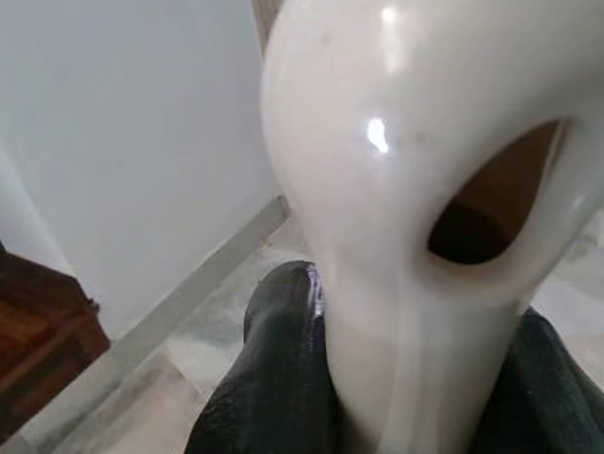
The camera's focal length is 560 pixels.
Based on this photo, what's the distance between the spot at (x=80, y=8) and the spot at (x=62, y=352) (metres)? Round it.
0.54 m
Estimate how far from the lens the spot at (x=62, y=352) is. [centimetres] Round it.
95 cm
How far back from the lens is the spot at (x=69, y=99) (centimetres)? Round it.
90 cm
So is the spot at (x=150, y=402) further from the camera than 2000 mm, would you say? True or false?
false
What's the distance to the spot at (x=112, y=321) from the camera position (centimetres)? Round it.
103 cm
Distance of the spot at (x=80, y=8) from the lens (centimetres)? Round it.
89 cm
